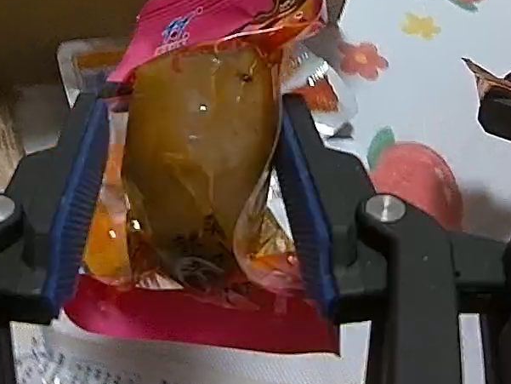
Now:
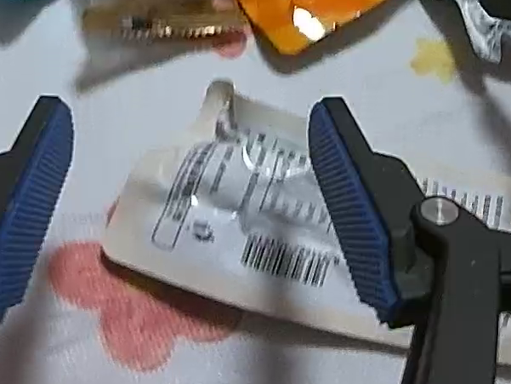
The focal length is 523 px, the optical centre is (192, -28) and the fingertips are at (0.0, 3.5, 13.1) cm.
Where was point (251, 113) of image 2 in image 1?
[52, 337]
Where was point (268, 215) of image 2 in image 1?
out of view
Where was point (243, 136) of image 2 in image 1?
[46, 358]
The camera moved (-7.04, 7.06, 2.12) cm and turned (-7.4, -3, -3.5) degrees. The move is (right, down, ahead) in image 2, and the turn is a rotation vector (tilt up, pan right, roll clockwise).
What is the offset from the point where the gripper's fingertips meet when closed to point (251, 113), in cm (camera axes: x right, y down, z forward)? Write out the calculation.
In image 1: (52, 337)
Lens distortion: too large to triangulate
Depth by eye ≈ 15.6 cm
Right of the camera = (x − centre x) × depth ÷ focal length = (251 − 192) × 15.6 ÷ 523 = 1.8 cm
Down from the camera = (y − centre y) × depth ÷ focal length = (113 − (-28)) × 15.6 ÷ 523 = 4.2 cm
From the fingertips = (right, down, depth) − fingertips = (1.8, 4.2, 15.6) − (0.0, 3.5, 13.1) = (1.8, 0.7, 2.5) cm
If I closed now, would that point be between the fingertips? no
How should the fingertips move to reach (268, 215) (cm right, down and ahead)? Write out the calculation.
In image 1: out of view, so can't triangulate
Depth by eye ≈ 13.3 cm
Right of the camera ≈ 2.1 cm
Down from the camera ≈ 6.7 cm
From the fingertips = (right, down, depth) − fingertips = (2.1, 6.7, 13.3) − (0.0, 3.5, 13.1) = (2.1, 3.2, 0.2) cm
If I closed now, would that point be between the fingertips? no
